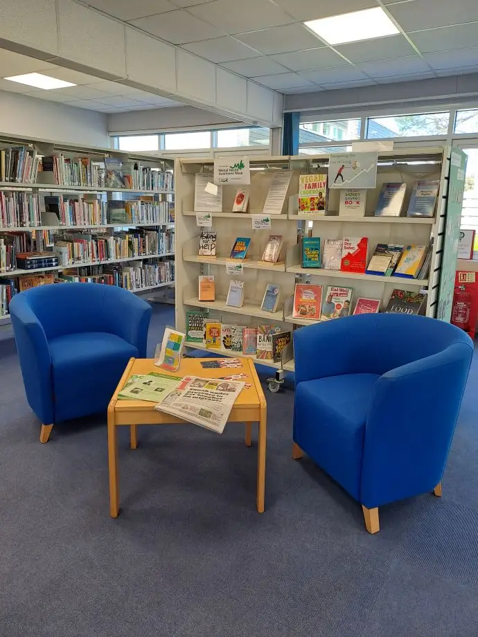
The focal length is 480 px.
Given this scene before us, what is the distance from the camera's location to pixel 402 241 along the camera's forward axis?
327cm

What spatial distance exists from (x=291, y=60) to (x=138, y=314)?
392 cm

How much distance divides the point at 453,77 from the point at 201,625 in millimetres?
6520

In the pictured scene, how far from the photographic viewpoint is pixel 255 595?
5.84ft

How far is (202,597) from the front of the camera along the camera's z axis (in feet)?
5.77

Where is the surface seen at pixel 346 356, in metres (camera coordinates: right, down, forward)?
(0.60, 0.21, 2.67)

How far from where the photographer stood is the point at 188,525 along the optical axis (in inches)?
84.7

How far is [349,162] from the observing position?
10.2 feet

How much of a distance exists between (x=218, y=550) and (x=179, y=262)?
2538 millimetres

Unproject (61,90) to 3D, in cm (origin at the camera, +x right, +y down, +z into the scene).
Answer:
(-277, -356, 750)

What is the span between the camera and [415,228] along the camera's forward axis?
3191 millimetres

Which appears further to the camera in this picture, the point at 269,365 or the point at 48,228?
the point at 48,228

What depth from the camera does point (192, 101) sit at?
5.49m

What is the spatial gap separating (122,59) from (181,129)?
4.20 metres

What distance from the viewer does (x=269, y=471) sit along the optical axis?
103 inches

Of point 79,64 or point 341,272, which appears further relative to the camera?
point 79,64

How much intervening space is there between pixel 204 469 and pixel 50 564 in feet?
2.99

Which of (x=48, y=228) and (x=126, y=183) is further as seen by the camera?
(x=126, y=183)

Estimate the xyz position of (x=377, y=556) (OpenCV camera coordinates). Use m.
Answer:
(0.57, 0.99, 1.99)

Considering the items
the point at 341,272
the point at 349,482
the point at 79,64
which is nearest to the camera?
the point at 349,482

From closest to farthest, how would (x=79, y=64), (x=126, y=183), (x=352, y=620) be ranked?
(x=352, y=620), (x=79, y=64), (x=126, y=183)

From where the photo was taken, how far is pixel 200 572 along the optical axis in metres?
1.88

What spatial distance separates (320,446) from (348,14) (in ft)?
12.2
